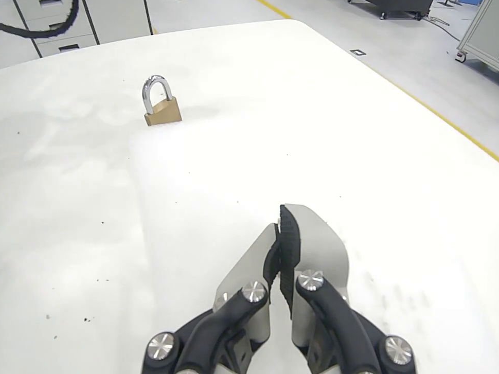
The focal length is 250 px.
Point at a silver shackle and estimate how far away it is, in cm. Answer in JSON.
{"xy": [157, 80], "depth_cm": 27.8}
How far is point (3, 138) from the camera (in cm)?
28.8
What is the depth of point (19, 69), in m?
0.394
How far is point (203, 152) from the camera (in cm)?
27.9
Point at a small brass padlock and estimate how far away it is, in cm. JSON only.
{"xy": [166, 112], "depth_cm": 29.7}
